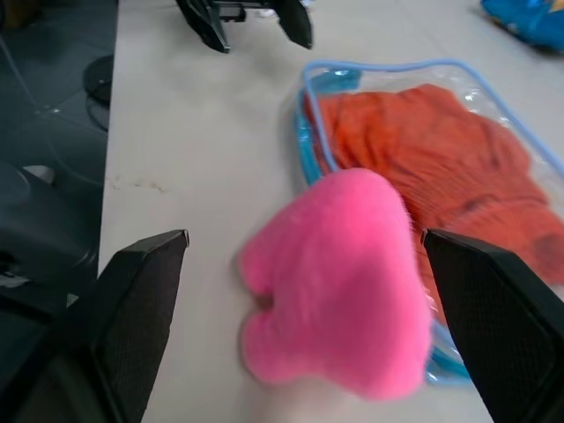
The estimated depth of the point at (347, 371) from the camera is 135 mm.
The point at (342, 185) has a depth from the camera of 155 mm.
When the point at (185, 121) and the point at (148, 218) are compared by camera distance, the farther is the point at (185, 121).
Of the point at (125, 256) and the point at (108, 218), the one nearer the lens is the point at (125, 256).
The distance between the lens and the point at (454, 205) is 229 mm.
